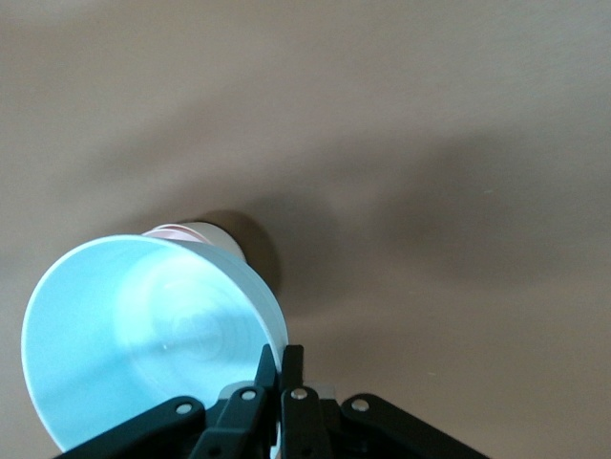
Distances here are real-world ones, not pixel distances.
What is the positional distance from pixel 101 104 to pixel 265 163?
0.205 meters

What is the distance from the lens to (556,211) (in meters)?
0.267

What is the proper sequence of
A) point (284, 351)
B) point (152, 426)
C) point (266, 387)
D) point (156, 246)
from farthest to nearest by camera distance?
point (156, 246)
point (284, 351)
point (266, 387)
point (152, 426)

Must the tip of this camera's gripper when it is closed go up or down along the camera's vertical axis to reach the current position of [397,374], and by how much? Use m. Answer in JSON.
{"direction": "down", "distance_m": 0.079}

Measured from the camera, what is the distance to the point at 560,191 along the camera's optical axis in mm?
262

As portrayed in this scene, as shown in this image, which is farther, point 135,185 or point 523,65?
point 135,185

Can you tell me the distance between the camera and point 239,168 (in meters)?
0.356

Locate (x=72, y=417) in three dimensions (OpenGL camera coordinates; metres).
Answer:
(-0.105, -0.083, -0.162)

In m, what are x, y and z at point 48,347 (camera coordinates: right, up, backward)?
(-0.112, -0.050, -0.158)

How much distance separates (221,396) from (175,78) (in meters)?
0.321

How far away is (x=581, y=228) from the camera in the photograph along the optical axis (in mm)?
263

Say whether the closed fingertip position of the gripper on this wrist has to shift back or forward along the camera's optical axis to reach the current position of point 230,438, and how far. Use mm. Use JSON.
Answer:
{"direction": "back", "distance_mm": 74}

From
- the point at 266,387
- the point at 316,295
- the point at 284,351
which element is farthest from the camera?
the point at 316,295

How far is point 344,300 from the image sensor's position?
1.166 feet

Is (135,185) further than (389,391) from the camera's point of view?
Yes

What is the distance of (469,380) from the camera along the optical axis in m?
0.331

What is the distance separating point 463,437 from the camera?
34.8cm

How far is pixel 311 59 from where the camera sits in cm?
30.1

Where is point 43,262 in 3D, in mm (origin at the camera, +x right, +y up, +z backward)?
(-366, -44, -506)

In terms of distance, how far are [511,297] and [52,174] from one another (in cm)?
52.4

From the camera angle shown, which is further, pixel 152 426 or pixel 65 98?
pixel 65 98

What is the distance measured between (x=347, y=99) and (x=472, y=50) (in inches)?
3.74

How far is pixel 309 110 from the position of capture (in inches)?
12.36

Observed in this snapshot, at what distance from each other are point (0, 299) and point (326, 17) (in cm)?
56.4

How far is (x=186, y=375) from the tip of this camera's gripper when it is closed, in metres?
0.064

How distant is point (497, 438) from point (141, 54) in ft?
1.631

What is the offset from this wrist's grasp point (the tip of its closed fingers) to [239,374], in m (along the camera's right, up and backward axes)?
(-0.025, -0.015, -0.028)
